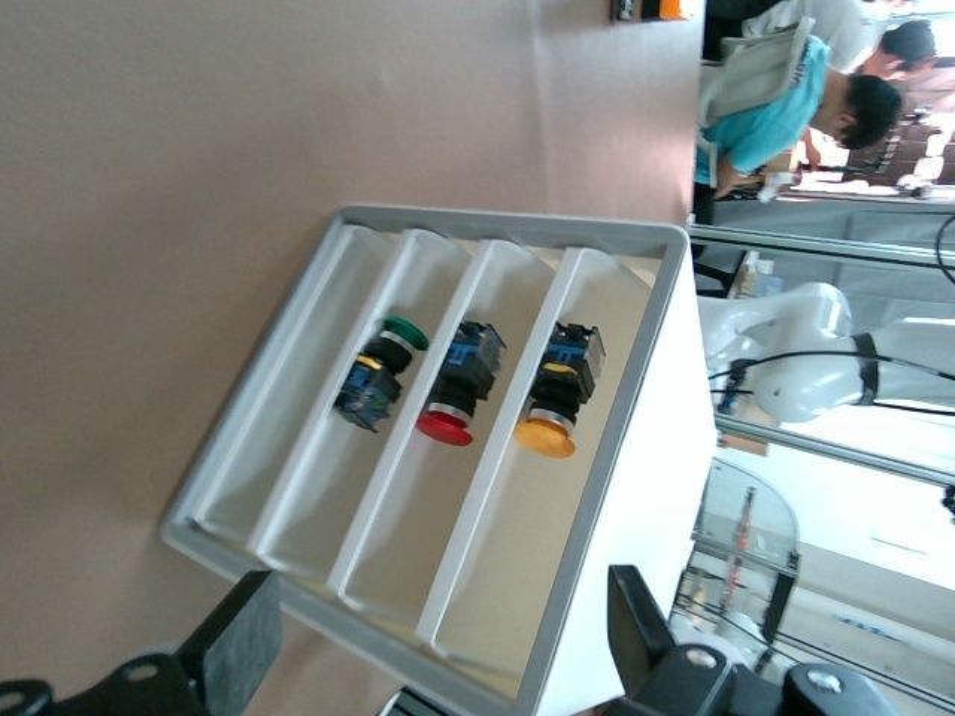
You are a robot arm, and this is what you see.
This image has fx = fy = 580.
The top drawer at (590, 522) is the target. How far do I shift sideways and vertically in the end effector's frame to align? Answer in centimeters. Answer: You'd move 6.3 centimeters right and 2.5 centimeters down.
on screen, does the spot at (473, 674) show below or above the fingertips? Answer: In the frame, the spot at (473, 674) is below the fingertips.
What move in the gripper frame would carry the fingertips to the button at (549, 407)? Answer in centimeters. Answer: It's 4.9 centimeters right, 2.2 centimeters up and 17.4 centimeters forward in the gripper's frame.
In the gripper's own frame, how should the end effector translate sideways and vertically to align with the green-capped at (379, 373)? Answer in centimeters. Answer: You'd move 5.9 centimeters left and 3.6 centimeters up.
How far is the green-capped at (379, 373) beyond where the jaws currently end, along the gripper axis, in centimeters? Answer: Still 23.0 centimeters.
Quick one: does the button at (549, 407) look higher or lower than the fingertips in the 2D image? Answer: In the 2D image, the button at (549, 407) appears higher than the fingertips.
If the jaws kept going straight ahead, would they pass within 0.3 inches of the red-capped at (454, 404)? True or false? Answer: False.
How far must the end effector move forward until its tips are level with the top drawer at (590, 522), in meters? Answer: 0.115 meters from the fingertips.
